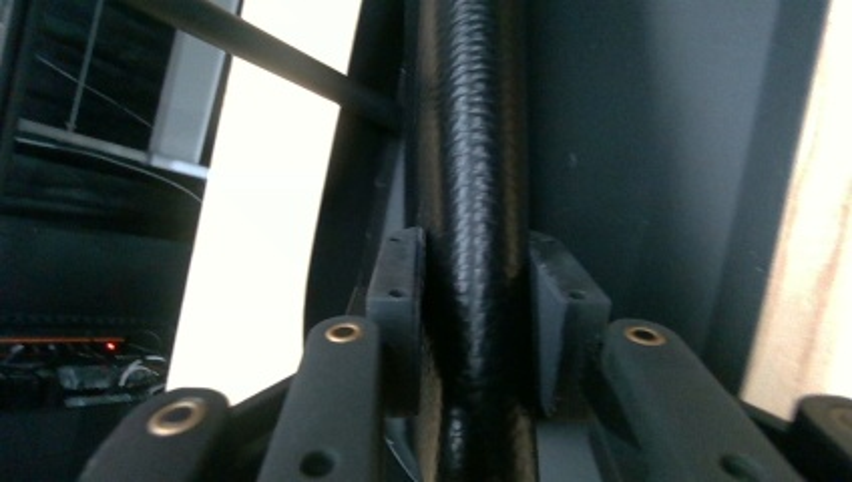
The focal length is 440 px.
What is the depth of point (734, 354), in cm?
11.1
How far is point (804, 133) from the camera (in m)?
0.11
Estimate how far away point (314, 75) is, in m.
0.15
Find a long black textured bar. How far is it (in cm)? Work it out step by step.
Position in the image: (469, 97)
Opposite edges: (429, 241), (525, 240)
Apparent size = √((525 - 429)² + (241 - 240)²) = 96 px
Actual size ≈ 2.2 cm
Distance = focal length × actual size / apparent size = 440 × 2.2 / 96 = 10.1 cm
